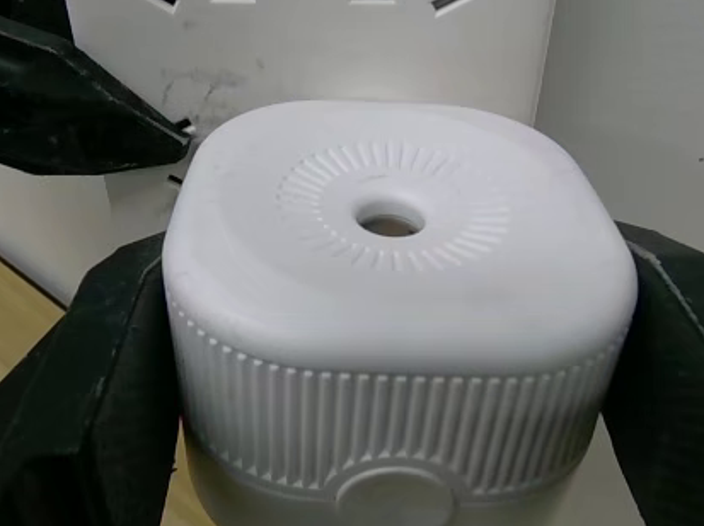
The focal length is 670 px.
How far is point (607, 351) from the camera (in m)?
0.07
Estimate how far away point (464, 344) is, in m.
0.07
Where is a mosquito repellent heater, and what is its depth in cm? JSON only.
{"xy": [392, 278], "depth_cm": 7.2}
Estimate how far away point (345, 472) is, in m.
0.07
